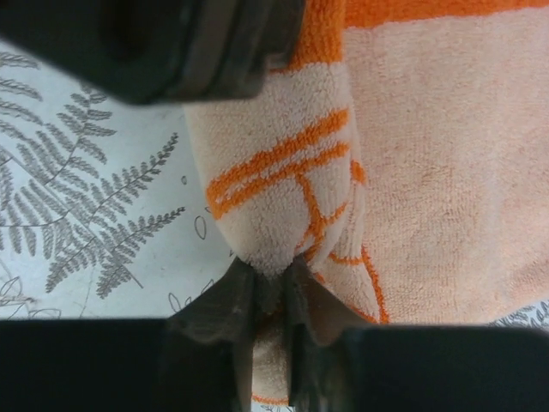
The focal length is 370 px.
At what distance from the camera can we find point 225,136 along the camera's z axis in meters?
0.118

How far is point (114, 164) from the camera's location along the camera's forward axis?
5.23 inches

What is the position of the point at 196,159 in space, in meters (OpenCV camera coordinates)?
(-0.027, -0.016, 0.127)

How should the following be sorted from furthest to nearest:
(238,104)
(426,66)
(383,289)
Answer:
(383,289), (426,66), (238,104)

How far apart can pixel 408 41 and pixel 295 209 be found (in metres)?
0.078

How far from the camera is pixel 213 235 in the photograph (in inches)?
5.91

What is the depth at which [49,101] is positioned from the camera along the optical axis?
4.80 inches

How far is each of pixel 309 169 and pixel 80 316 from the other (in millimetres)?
108

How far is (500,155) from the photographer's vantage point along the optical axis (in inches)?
6.30

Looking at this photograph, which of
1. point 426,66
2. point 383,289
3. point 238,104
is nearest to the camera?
point 238,104

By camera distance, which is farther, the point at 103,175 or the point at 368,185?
the point at 368,185

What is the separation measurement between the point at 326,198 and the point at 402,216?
50 millimetres

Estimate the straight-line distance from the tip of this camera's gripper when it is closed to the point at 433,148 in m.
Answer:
0.080

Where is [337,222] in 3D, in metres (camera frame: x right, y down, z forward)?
(0.022, 0.006, 0.133)

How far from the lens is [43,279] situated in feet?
0.456

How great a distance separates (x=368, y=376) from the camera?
3.1 centimetres

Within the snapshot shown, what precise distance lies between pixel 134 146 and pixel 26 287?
0.225ft

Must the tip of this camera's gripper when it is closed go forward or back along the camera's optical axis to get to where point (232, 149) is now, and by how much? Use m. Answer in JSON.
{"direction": "back", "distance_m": 0.030}

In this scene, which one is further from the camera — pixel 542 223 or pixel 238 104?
pixel 542 223

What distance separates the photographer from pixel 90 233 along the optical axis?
0.453ft

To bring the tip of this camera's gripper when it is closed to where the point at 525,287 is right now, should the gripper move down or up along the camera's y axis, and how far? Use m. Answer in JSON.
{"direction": "down", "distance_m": 0.021}

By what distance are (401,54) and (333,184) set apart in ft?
0.194

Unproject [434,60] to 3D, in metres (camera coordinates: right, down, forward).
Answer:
(0.062, -0.056, 0.144)

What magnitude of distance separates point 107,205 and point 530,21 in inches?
6.99

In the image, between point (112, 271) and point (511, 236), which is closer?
point (112, 271)

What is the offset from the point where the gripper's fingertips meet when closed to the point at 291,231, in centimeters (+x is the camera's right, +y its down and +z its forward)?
(0.8, -1.1, -2.3)

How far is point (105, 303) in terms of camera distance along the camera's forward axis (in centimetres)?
14.8
